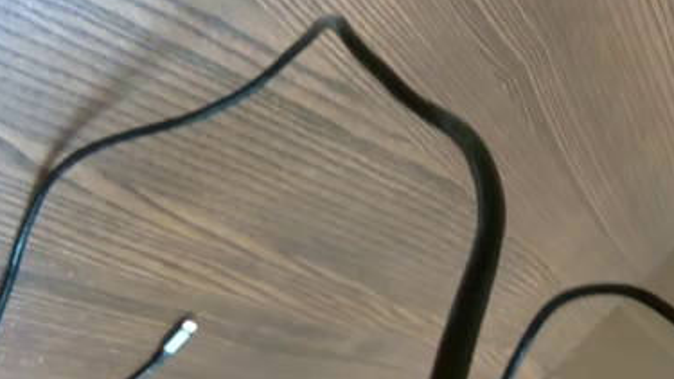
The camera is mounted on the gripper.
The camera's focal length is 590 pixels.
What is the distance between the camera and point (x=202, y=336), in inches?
17.3 in

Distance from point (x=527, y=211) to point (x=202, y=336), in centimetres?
33.8 cm

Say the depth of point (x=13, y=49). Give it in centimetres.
26.8 cm

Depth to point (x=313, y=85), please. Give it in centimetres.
35.8 cm

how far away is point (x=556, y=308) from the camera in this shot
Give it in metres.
0.780 m

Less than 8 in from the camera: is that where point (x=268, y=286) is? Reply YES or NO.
NO

